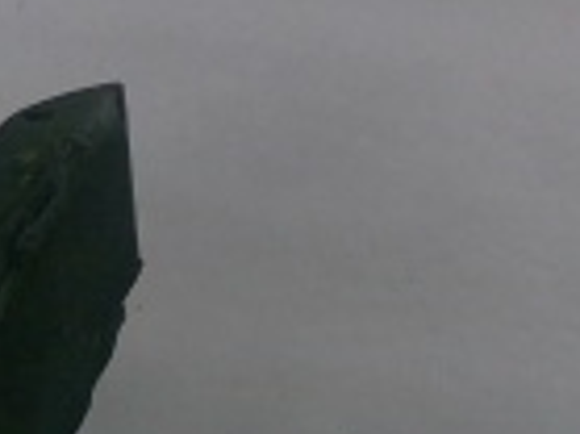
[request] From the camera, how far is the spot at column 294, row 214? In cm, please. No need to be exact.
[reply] 15
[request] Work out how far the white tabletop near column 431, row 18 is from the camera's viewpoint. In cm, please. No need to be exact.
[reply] 16
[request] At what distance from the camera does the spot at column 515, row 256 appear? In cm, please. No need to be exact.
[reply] 14
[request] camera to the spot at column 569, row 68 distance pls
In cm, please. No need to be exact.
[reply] 16
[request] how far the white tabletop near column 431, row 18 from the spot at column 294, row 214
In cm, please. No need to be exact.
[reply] 5
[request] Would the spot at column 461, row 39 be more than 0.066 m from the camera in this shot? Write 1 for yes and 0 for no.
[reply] 1
